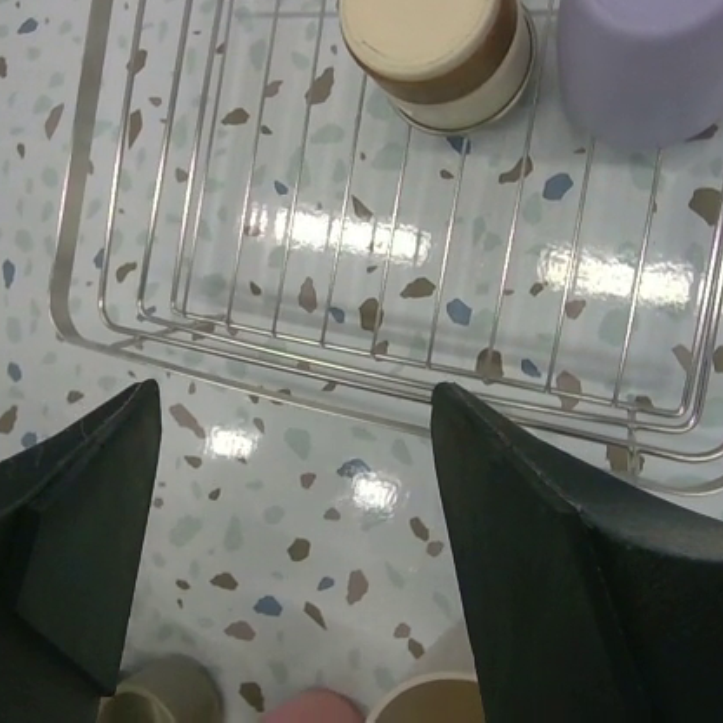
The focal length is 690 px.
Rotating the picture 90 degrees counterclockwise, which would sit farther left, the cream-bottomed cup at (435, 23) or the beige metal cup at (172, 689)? The cream-bottomed cup.
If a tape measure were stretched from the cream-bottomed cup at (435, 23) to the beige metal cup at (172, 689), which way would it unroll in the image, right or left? Left.
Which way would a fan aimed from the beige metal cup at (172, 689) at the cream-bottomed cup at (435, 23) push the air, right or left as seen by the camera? Right.
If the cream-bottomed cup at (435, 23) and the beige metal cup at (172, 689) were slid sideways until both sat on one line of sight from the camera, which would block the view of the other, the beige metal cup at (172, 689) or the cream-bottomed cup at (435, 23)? The cream-bottomed cup.
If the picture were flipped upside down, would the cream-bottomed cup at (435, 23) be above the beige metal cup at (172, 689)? No.
